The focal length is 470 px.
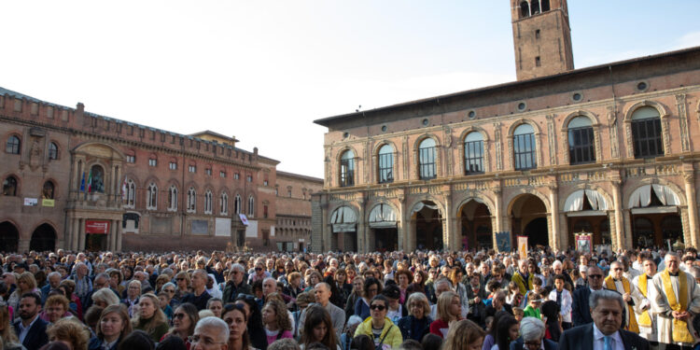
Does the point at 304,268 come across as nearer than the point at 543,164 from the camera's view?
Yes

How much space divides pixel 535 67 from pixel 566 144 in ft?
40.7

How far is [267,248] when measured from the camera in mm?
57594

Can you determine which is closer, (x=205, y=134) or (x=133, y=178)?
(x=133, y=178)

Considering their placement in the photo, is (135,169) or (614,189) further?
(135,169)

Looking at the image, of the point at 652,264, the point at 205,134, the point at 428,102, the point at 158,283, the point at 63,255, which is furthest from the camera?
the point at 205,134

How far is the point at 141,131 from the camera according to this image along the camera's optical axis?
4344 centimetres

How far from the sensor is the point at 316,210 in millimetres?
40688

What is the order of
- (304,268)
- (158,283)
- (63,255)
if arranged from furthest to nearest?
(63,255) → (304,268) → (158,283)

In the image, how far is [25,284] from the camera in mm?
7613

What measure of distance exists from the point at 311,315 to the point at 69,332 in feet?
7.46

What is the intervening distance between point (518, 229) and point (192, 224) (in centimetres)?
3085

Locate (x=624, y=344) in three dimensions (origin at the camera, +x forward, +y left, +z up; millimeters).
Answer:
(3947, -2318, -1433)

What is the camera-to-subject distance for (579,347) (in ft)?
13.2

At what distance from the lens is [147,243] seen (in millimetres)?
42344

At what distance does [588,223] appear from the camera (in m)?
34.2

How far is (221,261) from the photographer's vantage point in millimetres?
14914

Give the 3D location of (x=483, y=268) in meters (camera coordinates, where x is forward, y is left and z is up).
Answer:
(11.74, -3.34, -2.34)

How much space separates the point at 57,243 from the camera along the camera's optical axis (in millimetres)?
36094

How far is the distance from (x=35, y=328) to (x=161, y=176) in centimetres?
4162

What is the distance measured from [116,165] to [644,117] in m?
40.2

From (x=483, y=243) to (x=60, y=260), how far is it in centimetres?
3031

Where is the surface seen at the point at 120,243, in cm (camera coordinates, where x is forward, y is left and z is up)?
(3966, 1942, -577)
